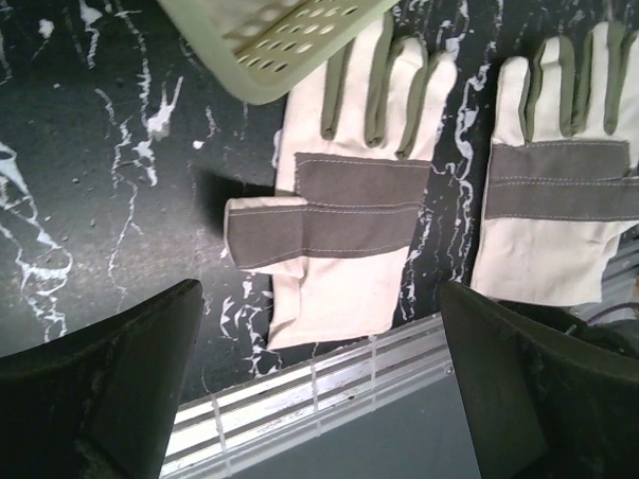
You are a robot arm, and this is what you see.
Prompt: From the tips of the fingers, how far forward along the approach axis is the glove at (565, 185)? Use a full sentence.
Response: The glove at (565, 185) lies ahead of the gripper tips, along the gripper axis, by 20.5 centimeters.

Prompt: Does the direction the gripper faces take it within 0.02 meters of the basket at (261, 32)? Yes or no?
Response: No.

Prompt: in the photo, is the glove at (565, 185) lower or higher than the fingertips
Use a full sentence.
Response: The glove at (565, 185) is higher in the photo.

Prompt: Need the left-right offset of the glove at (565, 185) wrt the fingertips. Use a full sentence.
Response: Centering the tool tip on the glove at (565, 185) calls for a sideways translation of 22.6 centimeters to the right.

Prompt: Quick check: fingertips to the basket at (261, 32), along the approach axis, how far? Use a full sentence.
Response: Along the gripper's pointing direction, the basket at (261, 32) lies ahead of the fingertips by 15.5 centimeters.

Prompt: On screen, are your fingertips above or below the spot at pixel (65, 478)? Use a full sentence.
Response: The fingertips appear above the spot at pixel (65, 478) in the image.

